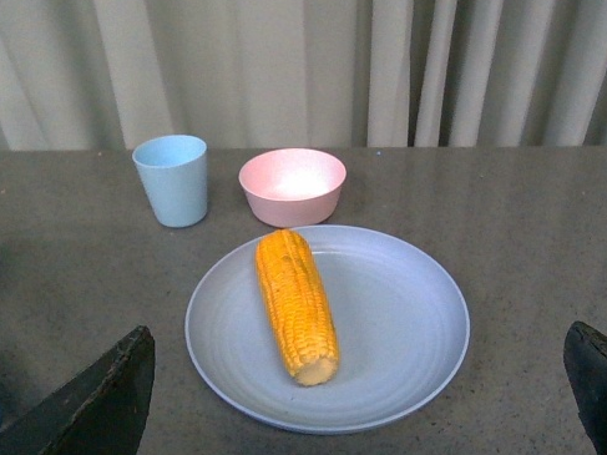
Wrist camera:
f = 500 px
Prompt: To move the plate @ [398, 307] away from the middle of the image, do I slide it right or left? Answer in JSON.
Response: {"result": "right"}

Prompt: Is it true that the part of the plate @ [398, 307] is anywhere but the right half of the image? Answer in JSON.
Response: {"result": "no"}

